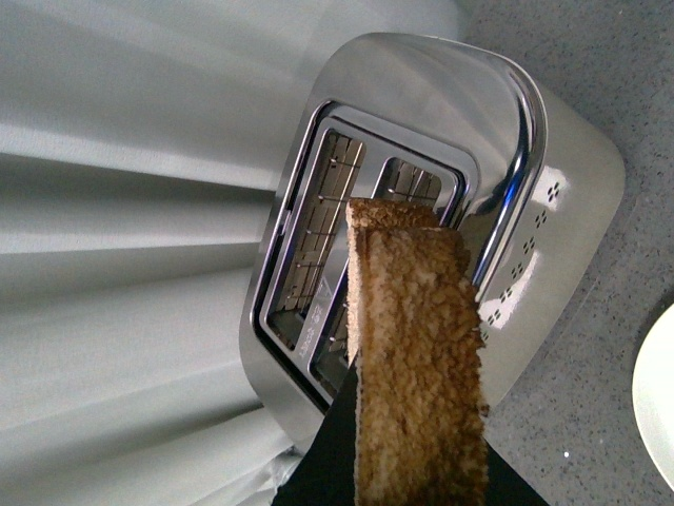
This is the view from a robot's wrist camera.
> how far behind the spot at pixel (x=432, y=92), depth-wise, is the spot at pixel (x=223, y=391)? Roughly is fine. Reply in plain English.
I'd say 11 inches.
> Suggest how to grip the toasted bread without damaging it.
Gently, without squeezing hard.
> Find the real distance, not the image one, between the bread at (x=416, y=357) and the spot at pixel (x=223, y=391). Roughly is fine. Reply in plain English.
I'd say 18 inches.
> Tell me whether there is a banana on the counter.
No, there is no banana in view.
> Tell me whether the spot at pixel (x=233, y=322) is closer to the camera than the spot at pixel (x=440, y=214). Write 1 for yes and 0 for no.
0
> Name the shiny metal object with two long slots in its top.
It is a toaster.
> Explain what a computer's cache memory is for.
It keeps frequently used data close at hand so that the processor can get it quickly.
